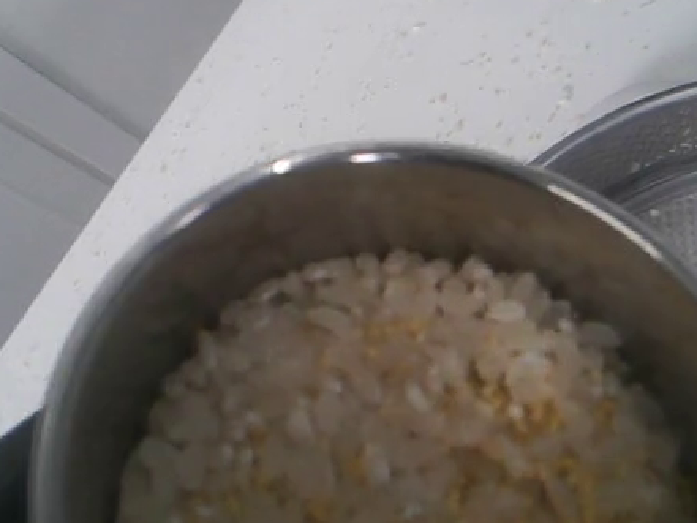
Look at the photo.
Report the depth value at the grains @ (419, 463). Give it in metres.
0.09 m
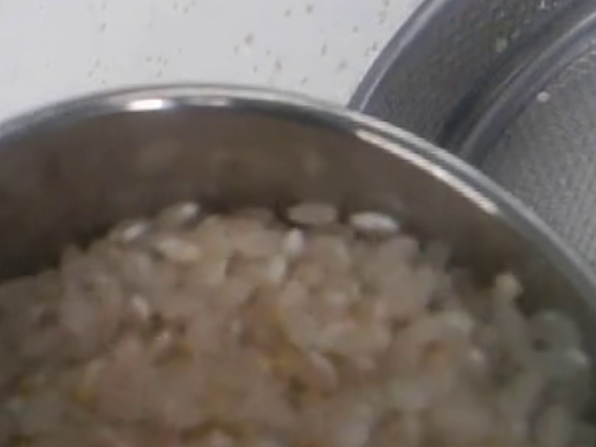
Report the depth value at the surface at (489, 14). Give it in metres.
0.25 m
